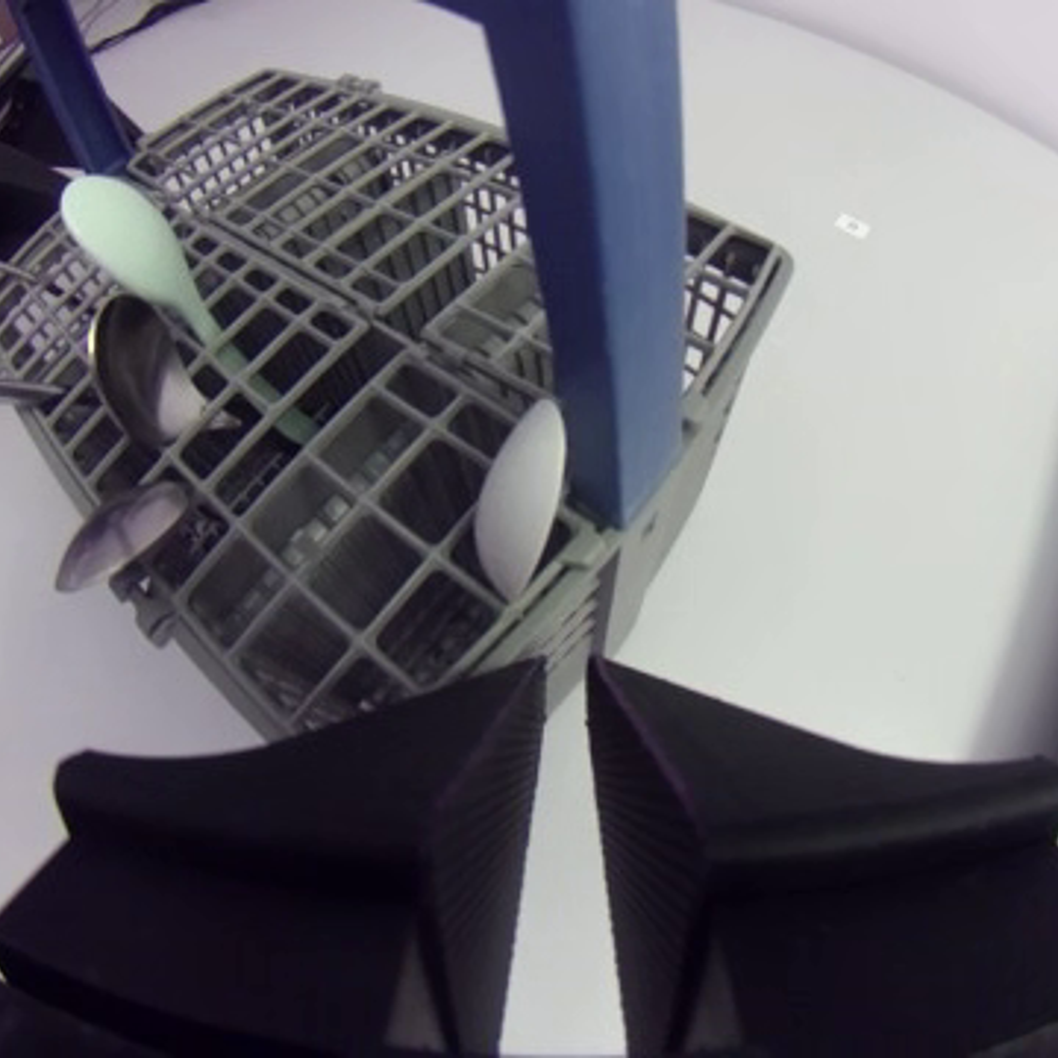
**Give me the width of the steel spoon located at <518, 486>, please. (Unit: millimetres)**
12 millimetres.

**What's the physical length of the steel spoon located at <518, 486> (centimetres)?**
2.8 centimetres.

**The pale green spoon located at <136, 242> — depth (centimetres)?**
10.8 centimetres.

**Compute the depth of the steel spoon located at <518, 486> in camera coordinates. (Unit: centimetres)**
9.5 centimetres.

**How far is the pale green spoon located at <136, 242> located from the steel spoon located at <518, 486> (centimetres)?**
9.7 centimetres.

